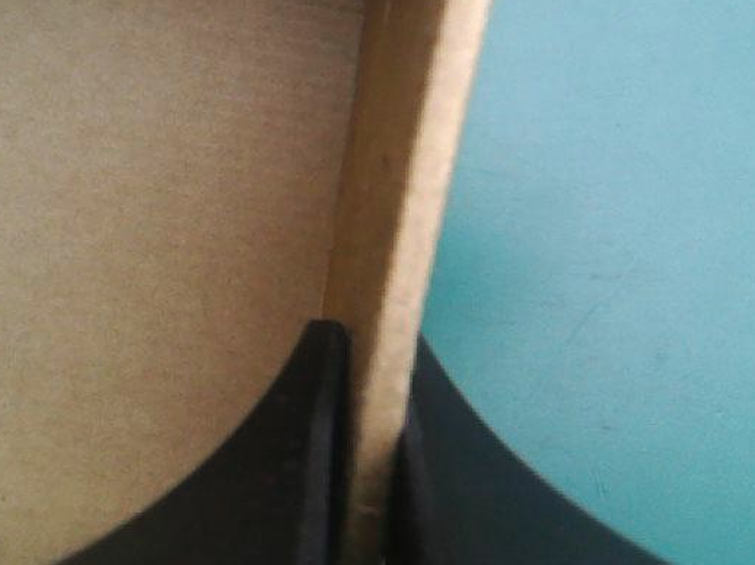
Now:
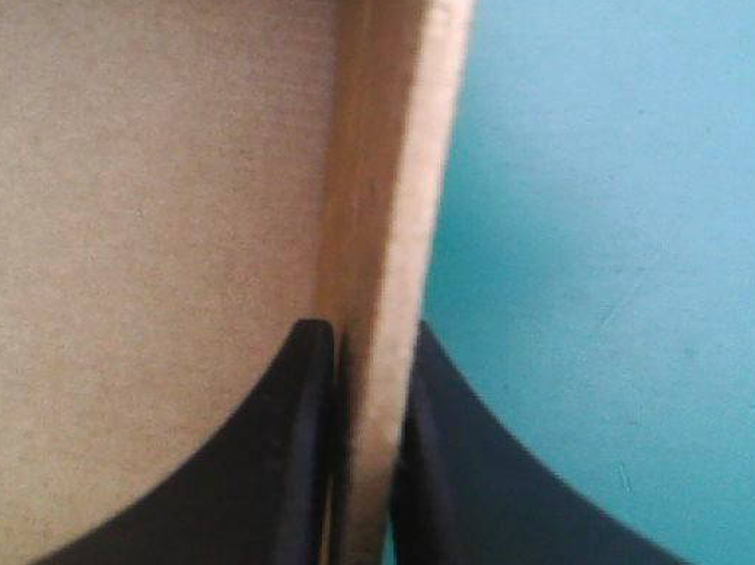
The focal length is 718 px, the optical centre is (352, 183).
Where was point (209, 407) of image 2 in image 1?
[189, 413]
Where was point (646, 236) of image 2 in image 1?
[622, 244]
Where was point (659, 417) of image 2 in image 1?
[632, 421]
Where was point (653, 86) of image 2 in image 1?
[631, 101]
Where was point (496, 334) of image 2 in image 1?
[478, 339]
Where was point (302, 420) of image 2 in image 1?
on the gripper
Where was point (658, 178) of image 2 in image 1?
[634, 189]
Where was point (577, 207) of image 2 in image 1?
[559, 215]
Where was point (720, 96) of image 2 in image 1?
[692, 113]
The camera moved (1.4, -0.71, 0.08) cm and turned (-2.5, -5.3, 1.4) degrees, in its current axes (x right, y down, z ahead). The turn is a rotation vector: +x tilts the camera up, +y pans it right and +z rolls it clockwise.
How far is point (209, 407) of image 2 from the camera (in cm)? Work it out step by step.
Same point in image 1: (189, 413)
Lens distortion: small
Without the rotation = (189, 413) rotated by (2.5, 5.3, -1.4) degrees = (264, 379)
Parallax in x = 264 − 209 = 55 px
Pixels from centre = 264 − 352 = -88 px
Depth = (focal length × move right − pixels from centre × move ahead) ÷ parallax = (718 × 1.4 − (-88) × 0.08) ÷ 55 = (1005.2 − (-7.04)) ÷ 55 = 1012.24 ÷ 55 = 18.4 cm
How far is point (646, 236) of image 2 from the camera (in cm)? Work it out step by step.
Same point in image 1: (622, 244)
Lens distortion: small
Without the rotation = (622, 244) rotated by (2.5, 5.3, -1.4) degrees = (701, 207)
Parallax in x = 701 − 646 = 55 px
Pixels from centre = 701 − 352 = 349 px
Depth = (focal length × move right − pixels from centre × move ahead) ÷ parallax = (718 × 1.4 − 349 × 0.08) ÷ 55 = (1005.2 − 27.92) ÷ 55 = 977.28 ÷ 55 = 17.8 cm
